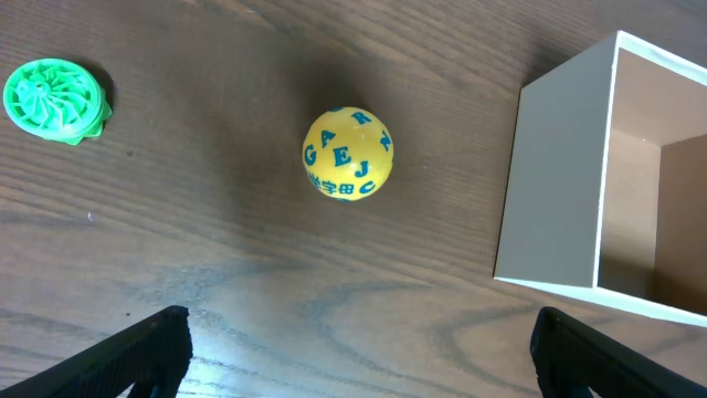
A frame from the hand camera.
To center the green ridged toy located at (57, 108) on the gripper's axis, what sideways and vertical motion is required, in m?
The gripper should go 0.188 m left and 0.025 m up.

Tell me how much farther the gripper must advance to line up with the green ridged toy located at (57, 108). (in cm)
That'd be 15.5 cm.

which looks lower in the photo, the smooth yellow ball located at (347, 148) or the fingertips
The fingertips are lower in the photo.

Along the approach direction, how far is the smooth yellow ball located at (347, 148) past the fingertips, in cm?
The smooth yellow ball located at (347, 148): 15.0 cm.

